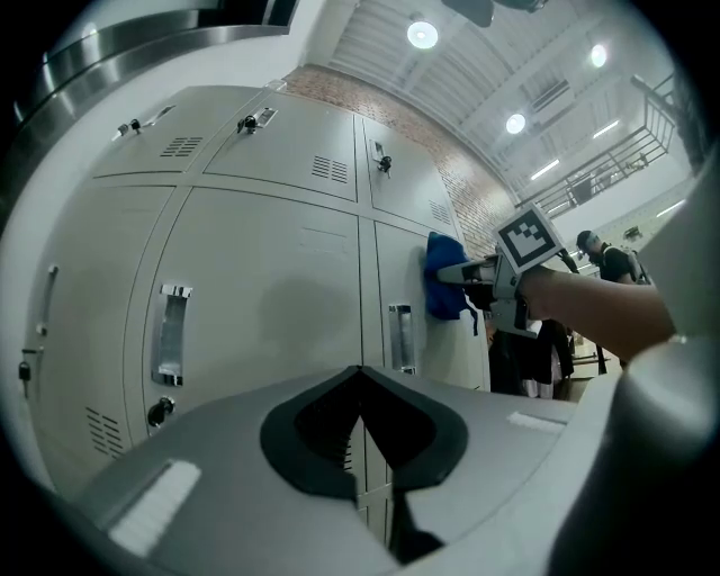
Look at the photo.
The surface at (244, 234) — depth? In centimeters, please.
19
Could you check which is nearer to the camera, the surface at (354, 294) or the surface at (401, 221)?
surface at (354, 294)
Could you figure out which of the surface at (244, 204) and the surface at (422, 313) is farther away?
surface at (422, 313)
